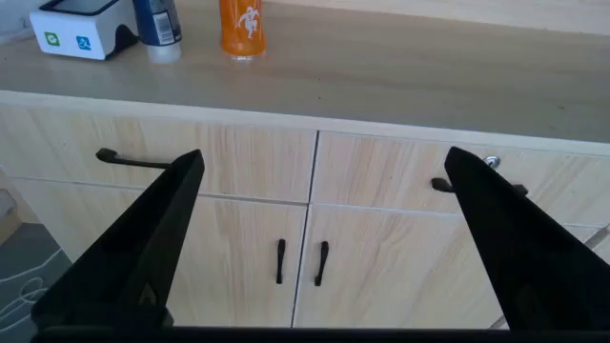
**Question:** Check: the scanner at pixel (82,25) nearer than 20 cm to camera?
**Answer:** No.

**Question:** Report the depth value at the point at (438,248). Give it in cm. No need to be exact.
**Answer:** Approx. 59 cm.

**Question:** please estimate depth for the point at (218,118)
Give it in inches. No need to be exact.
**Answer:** Approx. 15 in.

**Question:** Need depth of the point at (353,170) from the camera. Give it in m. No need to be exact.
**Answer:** Approx. 0.43 m.

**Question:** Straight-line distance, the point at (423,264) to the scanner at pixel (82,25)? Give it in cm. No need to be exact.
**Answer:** Approx. 68 cm.

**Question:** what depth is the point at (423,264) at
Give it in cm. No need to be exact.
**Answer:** Approx. 63 cm.

